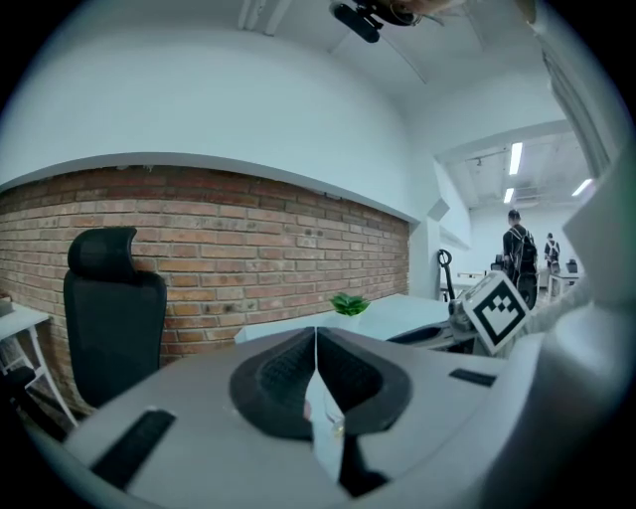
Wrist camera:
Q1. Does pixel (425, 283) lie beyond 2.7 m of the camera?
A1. Nope

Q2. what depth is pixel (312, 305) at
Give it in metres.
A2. 0.770 m

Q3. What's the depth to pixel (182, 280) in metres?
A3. 0.464 m

